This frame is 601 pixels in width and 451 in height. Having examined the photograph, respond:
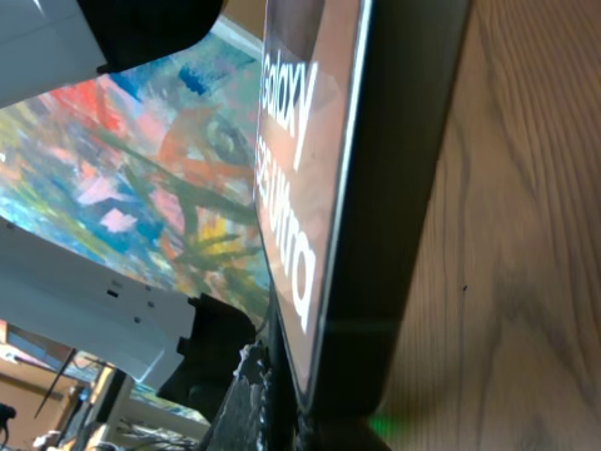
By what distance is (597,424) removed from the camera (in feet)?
0.706

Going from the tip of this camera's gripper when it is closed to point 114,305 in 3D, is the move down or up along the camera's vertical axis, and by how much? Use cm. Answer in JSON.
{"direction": "down", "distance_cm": 2.4}

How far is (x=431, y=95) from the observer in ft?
0.137

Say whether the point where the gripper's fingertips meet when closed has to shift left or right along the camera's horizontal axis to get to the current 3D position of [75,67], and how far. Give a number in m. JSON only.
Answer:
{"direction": "left", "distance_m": 0.097}

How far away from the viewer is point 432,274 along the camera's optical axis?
365 millimetres

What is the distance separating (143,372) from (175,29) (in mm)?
238

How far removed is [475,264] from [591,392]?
122 mm

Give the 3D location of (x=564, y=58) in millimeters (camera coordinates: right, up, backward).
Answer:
(219, 140, -352)

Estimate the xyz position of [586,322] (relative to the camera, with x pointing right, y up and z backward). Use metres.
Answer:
(0.162, -0.055, -0.242)

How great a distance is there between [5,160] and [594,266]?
133.4 cm

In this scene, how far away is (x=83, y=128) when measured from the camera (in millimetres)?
949

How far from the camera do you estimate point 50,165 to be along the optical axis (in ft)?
3.536

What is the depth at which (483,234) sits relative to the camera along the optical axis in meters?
0.338

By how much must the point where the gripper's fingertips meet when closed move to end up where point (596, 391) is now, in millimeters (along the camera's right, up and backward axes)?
(161, -52, -128)

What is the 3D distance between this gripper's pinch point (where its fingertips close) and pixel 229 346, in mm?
247

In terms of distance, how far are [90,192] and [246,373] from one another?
4.020 feet

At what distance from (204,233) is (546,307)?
104.5 cm

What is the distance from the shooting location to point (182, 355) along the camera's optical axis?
0.304m

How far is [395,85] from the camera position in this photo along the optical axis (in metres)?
0.041

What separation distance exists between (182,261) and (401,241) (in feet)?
4.512

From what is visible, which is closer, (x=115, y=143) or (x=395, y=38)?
(x=395, y=38)

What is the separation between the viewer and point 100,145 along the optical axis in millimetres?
985

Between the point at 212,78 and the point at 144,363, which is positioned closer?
the point at 144,363

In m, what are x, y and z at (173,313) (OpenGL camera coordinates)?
(-0.100, -0.070, -0.314)

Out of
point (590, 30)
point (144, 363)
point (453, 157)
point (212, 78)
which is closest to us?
point (144, 363)

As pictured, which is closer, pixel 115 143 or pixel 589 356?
pixel 589 356

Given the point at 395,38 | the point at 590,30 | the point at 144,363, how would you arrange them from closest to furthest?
the point at 395,38 < the point at 144,363 < the point at 590,30
